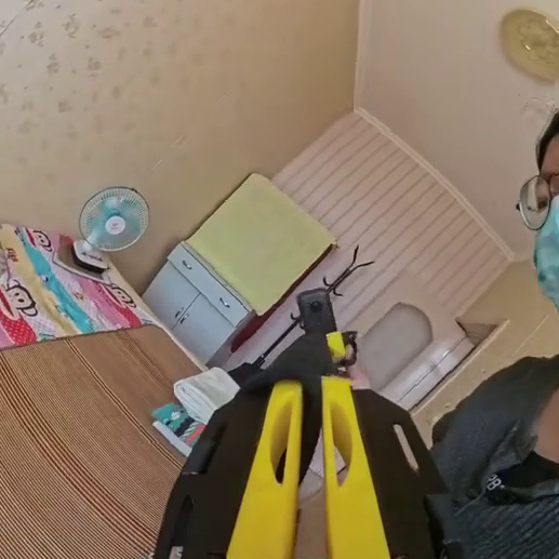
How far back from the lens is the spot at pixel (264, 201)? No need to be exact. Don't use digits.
Two hundred eighty-six centimetres.

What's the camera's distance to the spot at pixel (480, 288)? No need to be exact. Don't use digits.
Two hundred ninety-seven centimetres.

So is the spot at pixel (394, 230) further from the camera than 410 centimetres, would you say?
No.

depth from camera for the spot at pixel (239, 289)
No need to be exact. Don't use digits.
Two hundred sixty-nine centimetres.

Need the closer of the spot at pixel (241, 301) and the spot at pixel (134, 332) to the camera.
The spot at pixel (134, 332).

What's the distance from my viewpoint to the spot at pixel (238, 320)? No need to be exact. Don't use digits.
Two hundred fifty-five centimetres.

